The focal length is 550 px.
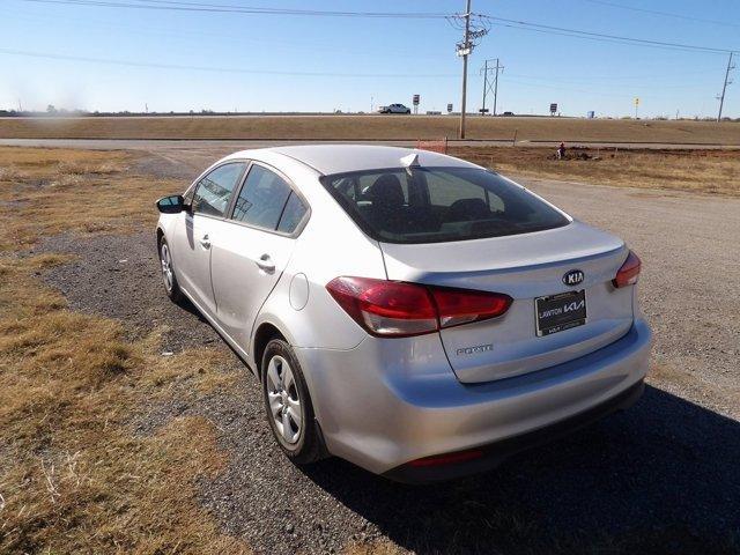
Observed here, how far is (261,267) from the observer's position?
117 inches

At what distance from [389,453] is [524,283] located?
879 mm

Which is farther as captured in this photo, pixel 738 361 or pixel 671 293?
pixel 671 293

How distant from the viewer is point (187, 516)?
2.46 meters

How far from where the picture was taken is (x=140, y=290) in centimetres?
583

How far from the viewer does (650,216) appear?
10922 millimetres

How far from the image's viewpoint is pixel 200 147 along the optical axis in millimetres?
39344

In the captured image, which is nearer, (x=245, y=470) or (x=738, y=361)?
(x=245, y=470)

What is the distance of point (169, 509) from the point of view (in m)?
2.50

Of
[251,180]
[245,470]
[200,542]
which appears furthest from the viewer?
[251,180]

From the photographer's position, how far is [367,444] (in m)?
2.26

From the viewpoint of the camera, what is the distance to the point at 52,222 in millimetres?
9852

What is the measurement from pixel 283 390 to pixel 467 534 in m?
1.09

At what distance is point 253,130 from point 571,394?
6334 centimetres

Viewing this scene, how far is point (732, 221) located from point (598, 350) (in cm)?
1007

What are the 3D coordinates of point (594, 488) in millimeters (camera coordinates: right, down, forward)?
(1092, 1025, 2658)

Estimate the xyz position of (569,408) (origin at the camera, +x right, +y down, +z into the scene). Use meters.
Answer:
(0.87, 0.57, 2.38)

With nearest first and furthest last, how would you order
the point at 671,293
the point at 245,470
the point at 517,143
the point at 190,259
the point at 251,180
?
the point at 245,470
the point at 251,180
the point at 190,259
the point at 671,293
the point at 517,143

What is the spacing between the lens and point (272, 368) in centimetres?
285

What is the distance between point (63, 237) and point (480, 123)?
229 ft

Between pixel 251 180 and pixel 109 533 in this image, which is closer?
pixel 109 533

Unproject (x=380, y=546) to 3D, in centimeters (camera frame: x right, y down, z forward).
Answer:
(5, 114, 231)

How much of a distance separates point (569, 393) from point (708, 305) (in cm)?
389
